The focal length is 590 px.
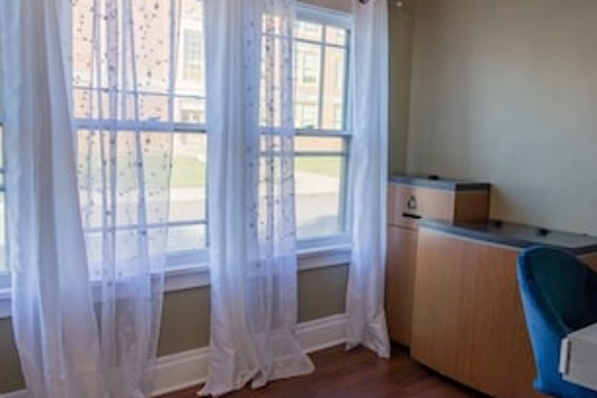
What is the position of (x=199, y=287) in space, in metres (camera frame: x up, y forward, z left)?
(-0.46, 3.14, 0.50)

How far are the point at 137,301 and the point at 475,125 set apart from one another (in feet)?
7.15

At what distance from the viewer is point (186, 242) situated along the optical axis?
3126 millimetres

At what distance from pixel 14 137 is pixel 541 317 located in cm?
212

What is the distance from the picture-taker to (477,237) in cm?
294

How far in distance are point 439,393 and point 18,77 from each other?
2437 millimetres

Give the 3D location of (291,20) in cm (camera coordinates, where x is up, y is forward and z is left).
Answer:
(96, 318, 2)

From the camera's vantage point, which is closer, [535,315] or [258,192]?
[535,315]

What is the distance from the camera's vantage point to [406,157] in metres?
4.01

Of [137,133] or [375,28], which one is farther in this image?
[375,28]

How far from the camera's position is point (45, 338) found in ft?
8.22

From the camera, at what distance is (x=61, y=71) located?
250cm

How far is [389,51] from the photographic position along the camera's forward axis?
12.3ft

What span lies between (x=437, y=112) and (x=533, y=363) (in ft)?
5.75

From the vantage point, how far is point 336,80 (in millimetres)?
3607

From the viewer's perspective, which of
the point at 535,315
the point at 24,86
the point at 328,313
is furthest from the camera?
the point at 328,313

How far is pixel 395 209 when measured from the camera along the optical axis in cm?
368

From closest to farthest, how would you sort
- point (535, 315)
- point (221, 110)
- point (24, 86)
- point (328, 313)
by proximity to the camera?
point (535, 315) < point (24, 86) < point (221, 110) < point (328, 313)

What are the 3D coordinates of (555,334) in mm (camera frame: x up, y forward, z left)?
(-471, 1943, -893)

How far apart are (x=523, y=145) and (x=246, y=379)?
6.63 ft

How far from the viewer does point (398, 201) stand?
3.64 meters

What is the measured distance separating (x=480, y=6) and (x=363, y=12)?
71cm
